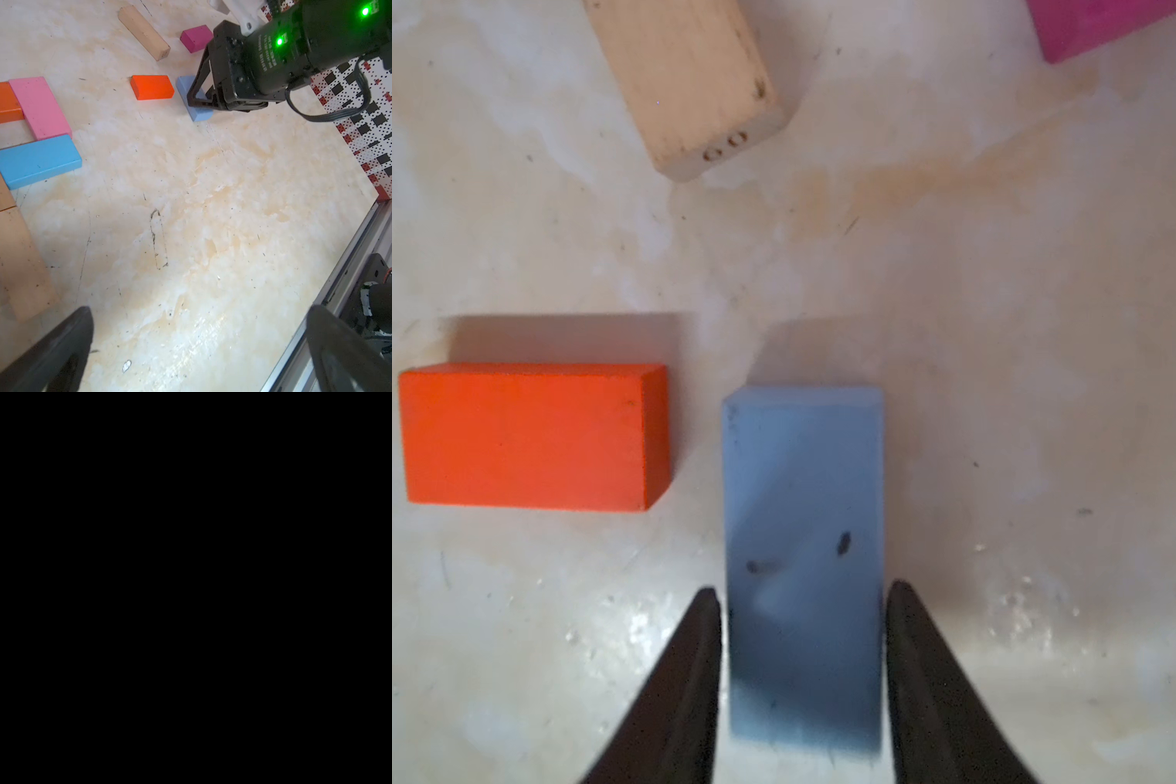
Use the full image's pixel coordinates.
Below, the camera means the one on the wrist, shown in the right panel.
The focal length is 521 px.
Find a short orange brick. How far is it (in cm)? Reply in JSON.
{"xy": [533, 436], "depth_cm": 10.0}
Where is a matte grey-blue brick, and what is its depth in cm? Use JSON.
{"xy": [803, 482], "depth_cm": 9.0}
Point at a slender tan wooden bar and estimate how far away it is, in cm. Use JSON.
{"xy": [666, 19], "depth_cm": 8.9}
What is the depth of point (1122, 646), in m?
0.10
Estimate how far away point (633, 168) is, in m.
0.11
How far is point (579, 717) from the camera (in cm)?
11.7
